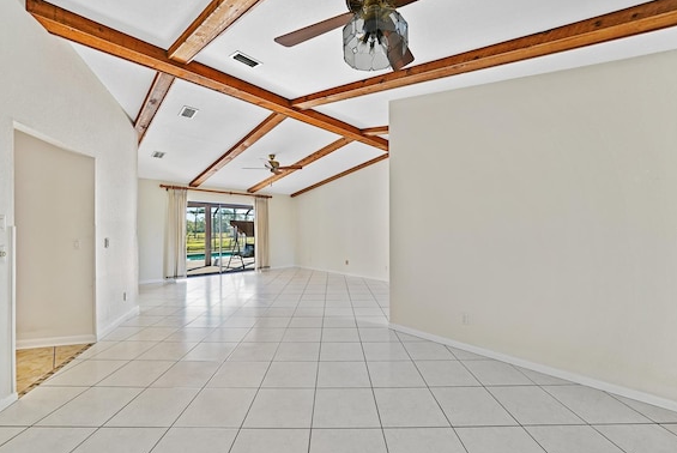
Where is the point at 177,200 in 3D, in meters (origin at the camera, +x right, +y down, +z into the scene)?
(-4.09, -0.64, 7.51)

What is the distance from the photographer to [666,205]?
2.08 m

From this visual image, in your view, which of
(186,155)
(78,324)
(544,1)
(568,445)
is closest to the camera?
(568,445)

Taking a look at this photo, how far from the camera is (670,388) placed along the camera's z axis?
204 centimetres

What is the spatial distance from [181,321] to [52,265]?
1.54m

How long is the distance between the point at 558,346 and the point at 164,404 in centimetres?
320

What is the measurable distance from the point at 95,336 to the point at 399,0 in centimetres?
425

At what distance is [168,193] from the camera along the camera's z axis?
7.44m

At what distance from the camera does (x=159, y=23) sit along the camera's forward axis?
248 centimetres

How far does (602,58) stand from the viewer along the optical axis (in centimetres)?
231

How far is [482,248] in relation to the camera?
116 inches

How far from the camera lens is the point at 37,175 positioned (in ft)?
10.1

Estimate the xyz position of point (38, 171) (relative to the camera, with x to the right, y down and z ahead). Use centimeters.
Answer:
(-313, -56, 309)

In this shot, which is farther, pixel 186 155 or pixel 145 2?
pixel 186 155

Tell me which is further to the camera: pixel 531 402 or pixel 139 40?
pixel 139 40

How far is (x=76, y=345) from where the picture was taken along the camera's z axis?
10.3 feet

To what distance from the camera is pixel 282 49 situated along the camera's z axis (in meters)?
2.80

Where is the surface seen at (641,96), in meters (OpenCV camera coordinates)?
(2.26, -0.96, 2.19)

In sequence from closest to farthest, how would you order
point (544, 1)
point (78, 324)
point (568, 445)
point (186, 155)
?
1. point (568, 445)
2. point (544, 1)
3. point (78, 324)
4. point (186, 155)

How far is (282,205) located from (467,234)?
726 centimetres

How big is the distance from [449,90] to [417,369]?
289cm

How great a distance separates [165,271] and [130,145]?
13.1ft
